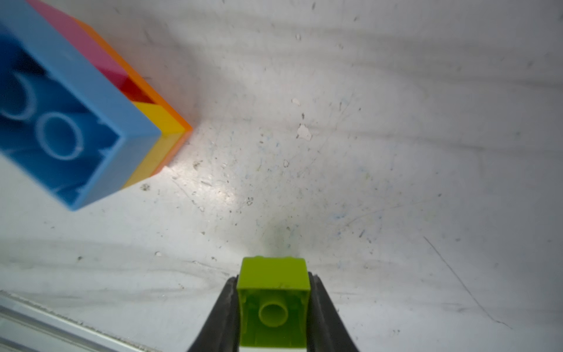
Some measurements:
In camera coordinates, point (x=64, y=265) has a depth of 13.0 cm.
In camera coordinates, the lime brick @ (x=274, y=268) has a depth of 9.1 cm.
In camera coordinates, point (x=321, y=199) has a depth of 11.6 cm.
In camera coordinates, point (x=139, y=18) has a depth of 9.5 cm.
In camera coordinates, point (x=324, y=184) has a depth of 11.4 cm.
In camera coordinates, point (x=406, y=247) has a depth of 12.3 cm.
